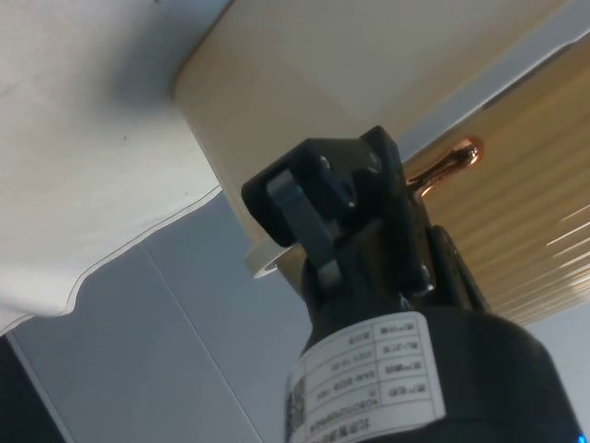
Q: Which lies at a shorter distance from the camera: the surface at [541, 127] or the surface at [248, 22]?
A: The surface at [541, 127].
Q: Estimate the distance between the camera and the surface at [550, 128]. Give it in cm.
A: Roughly 25.2 cm.
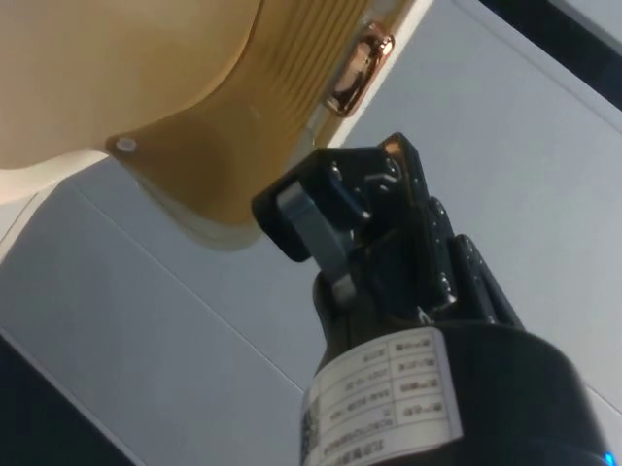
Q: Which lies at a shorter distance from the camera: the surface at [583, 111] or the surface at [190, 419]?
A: The surface at [583, 111].
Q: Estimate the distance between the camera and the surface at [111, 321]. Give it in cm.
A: Roughly 138.7 cm.
